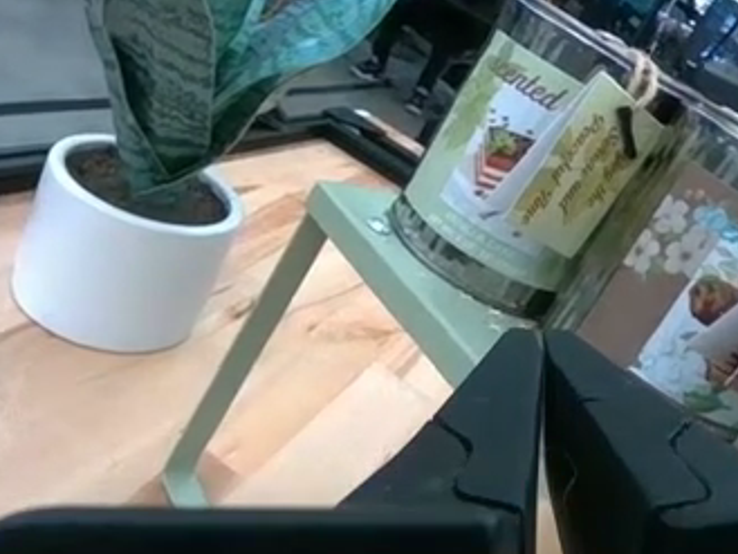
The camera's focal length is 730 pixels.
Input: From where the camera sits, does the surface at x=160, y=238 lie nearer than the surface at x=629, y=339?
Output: no
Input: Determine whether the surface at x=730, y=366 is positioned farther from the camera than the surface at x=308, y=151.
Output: no
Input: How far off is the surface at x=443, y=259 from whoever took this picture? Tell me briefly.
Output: Depth: 9.2 inches.
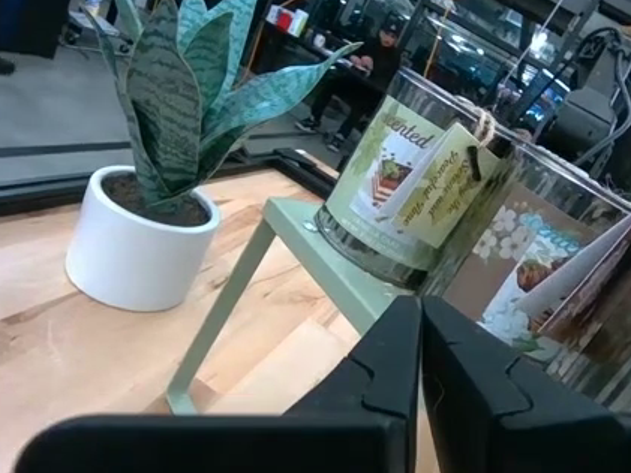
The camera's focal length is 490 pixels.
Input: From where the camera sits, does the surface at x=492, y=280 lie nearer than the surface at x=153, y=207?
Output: yes
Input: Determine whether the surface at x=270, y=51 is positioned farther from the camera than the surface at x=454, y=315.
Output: yes
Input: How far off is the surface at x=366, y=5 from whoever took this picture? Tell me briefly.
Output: Depth: 135.0 inches.
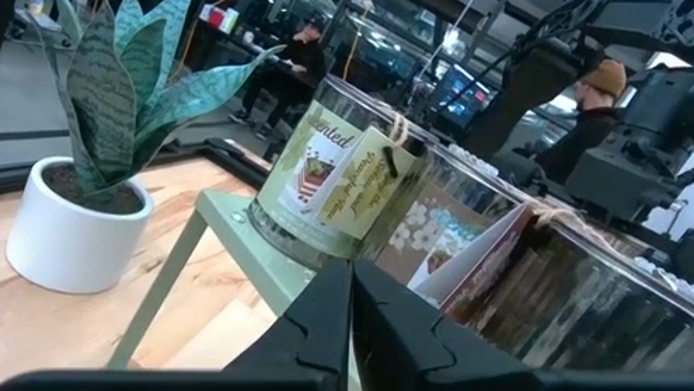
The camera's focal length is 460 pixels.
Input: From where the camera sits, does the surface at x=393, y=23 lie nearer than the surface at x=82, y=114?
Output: no
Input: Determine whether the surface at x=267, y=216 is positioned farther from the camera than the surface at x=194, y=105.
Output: no
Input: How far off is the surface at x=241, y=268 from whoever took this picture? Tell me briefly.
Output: Depth: 8.8 inches.
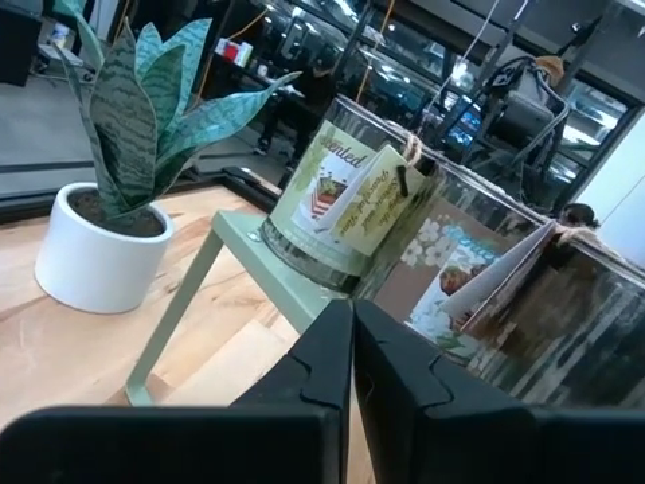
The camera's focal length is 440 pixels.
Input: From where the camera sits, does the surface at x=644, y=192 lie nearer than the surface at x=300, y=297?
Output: no
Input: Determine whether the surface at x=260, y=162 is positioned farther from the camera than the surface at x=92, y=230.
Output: yes
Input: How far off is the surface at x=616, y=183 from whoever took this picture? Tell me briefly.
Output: Depth: 141.0 inches.
